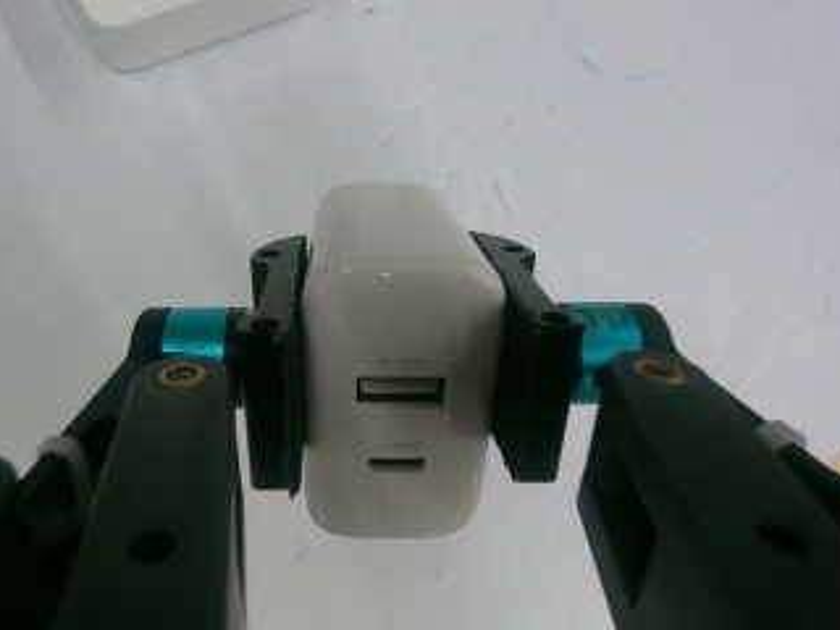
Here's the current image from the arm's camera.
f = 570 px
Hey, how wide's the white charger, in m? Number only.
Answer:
0.030
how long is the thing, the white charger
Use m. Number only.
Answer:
0.069
